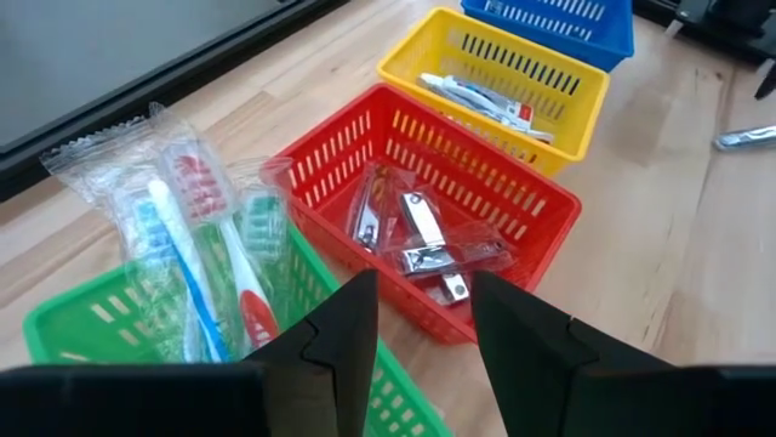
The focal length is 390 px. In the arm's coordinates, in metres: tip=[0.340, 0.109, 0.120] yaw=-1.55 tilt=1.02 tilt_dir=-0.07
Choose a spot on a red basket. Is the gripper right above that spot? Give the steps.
Red basket: at (491, 189)
Where the gripper would land: (393, 368)
Gap right in the image ≈ 0.068 m
Gap up in the image ≈ 0.123 m
Image right, in the arm's axes = (cos(yaw), sin(yaw)) = (cos(-1.55), sin(-1.55)) = (0.021, -1.000)
Image up, in the arm's axes = (-sin(yaw), cos(yaw)) = (1.000, 0.021)
Move = gap right · image right + gap up · image up = 0.068 · (0.021, -1.000) + 0.123 · (1.000, 0.021) = (0.124, -0.065) m
Target = tip + move = (0.340, 0.109) + (0.124, -0.065) = (0.464, 0.044) m
Length of the move = √(0.124² + (-0.065)²) = 0.140 m
Lined up (within 0.02 m)? 0.140 ≥ 0.02, so no
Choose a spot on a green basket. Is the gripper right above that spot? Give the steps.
Green basket: at (85, 328)
Where the gripper would land: (393, 368)
Gap right in the image ≈ -0.138 m
Gap up in the image ≈ 0.018 m
Image right, in the arm's axes = (cos(yaw), sin(yaw)) = (cos(-1.55), sin(-1.55)) = (0.021, -1.000)
Image up, in the arm's axes = (-sin(yaw), cos(yaw)) = (1.000, 0.021)
Move = gap right · image right + gap up · image up = -0.138 · (0.021, -1.000) + 0.018 · (1.000, 0.021) = (0.015, 0.138) m
Target = tip + move = (0.340, 0.109) + (0.015, 0.138) = (0.355, 0.247) m
Length of the move = √(0.015² + 0.138²) = 0.139 m
Lined up (within 0.02 m)? 0.139 ≥ 0.02, so no
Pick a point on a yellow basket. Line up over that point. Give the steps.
Yellow basket: at (454, 46)
Where the gripper would land: (393, 368)
Gap right in the image ≈ 0.057 m
Gap up in the image ≈ 0.284 m
Image right, in the arm's axes = (cos(yaw), sin(yaw)) = (cos(-1.55), sin(-1.55)) = (0.021, -1.000)
Image up, in the arm's axes = (-sin(yaw), cos(yaw)) = (1.000, 0.021)
Move = gap right · image right + gap up · image up = 0.057 · (0.021, -1.000) + 0.284 · (1.000, 0.021) = (0.285, -0.051) m
Target = tip + move = (0.340, 0.109) + (0.285, -0.051) = (0.625, 0.058) m
Length of the move = √(0.285² + (-0.051)²) = 0.290 m
Lined up to begin with (within 0.02 m)? 0.290 ≥ 0.02, so no
